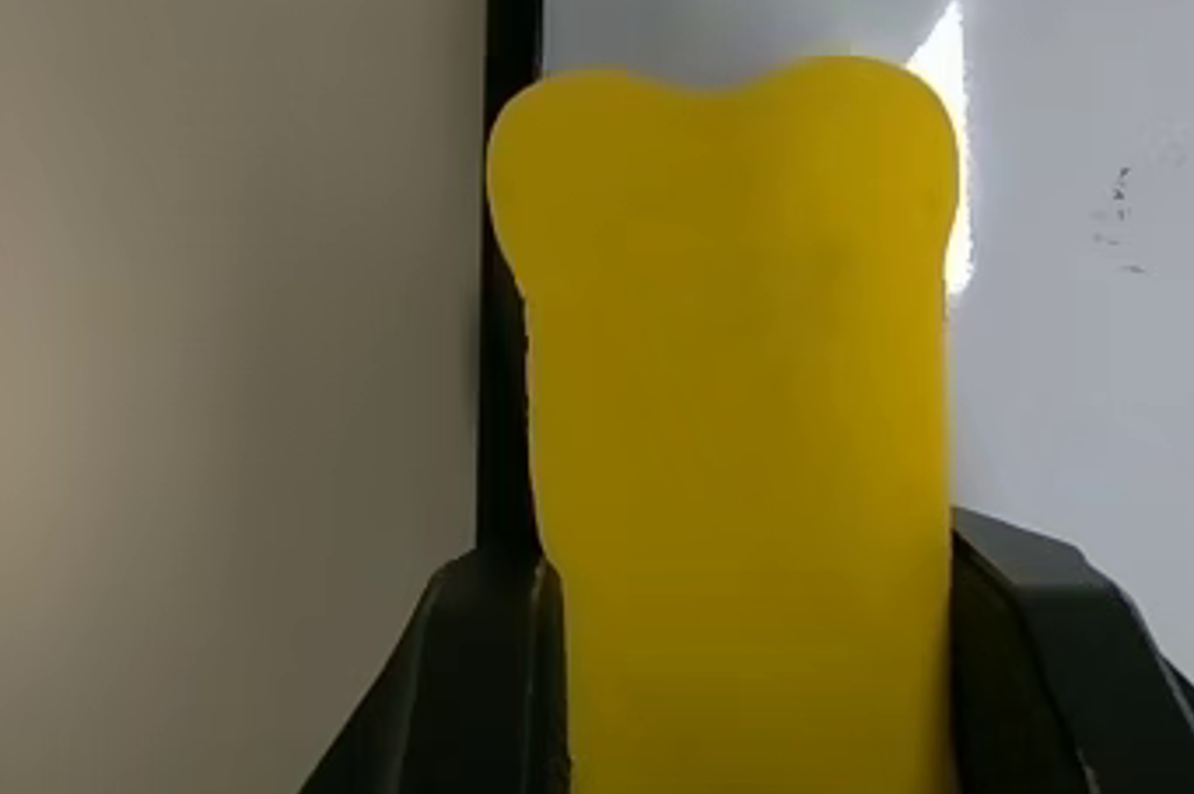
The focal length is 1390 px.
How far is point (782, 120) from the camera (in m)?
0.093
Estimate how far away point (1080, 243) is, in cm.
11.5
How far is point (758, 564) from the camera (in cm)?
8.6
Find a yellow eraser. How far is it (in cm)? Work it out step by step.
Position in the image: (723, 253)
Edges: (560, 577), (945, 561)
Size in pixels = √((945 - 560)² + (577 - 561)²) = 385 px
Physical size ≈ 2.4 cm
Depth = focal length × physical size / size in pixels = 1390 × 2.4 / 385 = 8.7 cm
